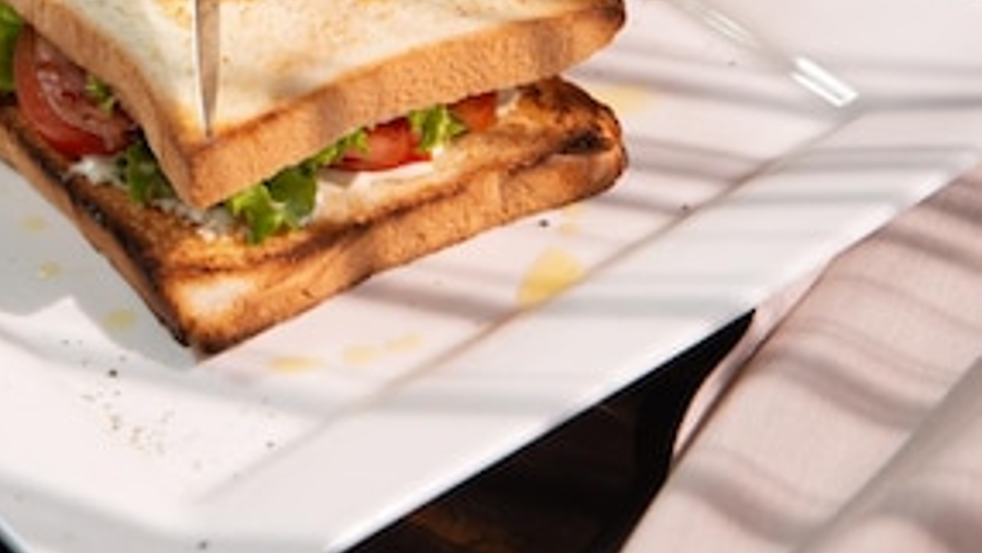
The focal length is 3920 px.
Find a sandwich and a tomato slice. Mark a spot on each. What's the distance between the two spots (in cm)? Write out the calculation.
Sandwich: pixel (310, 70), depth ≈ 81.2 cm
Tomato slice: pixel (403, 135), depth ≈ 82.6 cm
Gap in the image plane ≈ 2.4 cm
Depth gap = 82.6 - 81.2 = 1.4 cm
Straight-line distance = √(gap in the image plane² + depth gap²) = √(2.4² + 1.4²) = 2.8 cm
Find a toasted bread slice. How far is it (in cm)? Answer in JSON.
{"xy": [338, 235], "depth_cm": 80.1}
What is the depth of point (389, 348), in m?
0.792
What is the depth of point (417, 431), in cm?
74.8
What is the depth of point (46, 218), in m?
0.828
